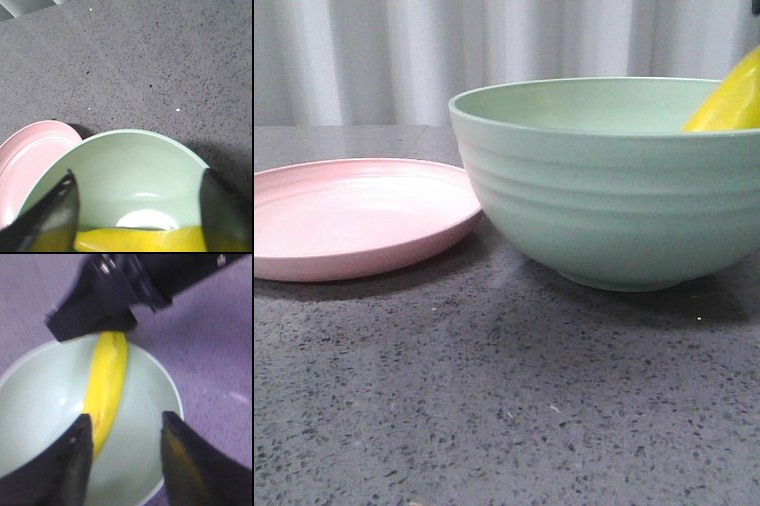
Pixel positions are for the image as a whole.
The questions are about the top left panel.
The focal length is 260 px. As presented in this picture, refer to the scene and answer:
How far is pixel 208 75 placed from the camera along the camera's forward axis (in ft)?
1.05

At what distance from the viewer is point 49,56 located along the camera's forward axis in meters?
0.52

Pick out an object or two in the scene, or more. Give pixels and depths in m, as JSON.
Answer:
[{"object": "banana", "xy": [142, 239], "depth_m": 0.231}, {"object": "pink plate", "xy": [16, 174], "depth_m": 0.401}]

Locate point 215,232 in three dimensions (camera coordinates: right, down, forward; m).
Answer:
(0.033, 0.039, 0.096)

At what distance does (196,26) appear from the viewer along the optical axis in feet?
1.20

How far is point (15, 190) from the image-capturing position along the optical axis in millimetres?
387

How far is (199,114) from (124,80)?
13.3cm

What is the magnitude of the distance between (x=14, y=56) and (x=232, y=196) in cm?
60.1

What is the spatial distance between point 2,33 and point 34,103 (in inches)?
12.64

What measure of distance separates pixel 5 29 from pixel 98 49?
36.5 centimetres

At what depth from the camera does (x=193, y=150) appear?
28.8 cm

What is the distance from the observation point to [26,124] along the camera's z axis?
453 mm

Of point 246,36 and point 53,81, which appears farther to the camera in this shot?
point 53,81

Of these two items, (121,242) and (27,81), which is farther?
(27,81)

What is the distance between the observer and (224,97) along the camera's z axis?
0.30 meters

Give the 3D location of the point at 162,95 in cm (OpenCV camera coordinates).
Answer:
(4.9, -4.0, 34.1)

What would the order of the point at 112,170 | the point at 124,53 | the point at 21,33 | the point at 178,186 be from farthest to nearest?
the point at 21,33 → the point at 124,53 → the point at 112,170 → the point at 178,186

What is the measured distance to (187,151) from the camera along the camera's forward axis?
18.7 cm
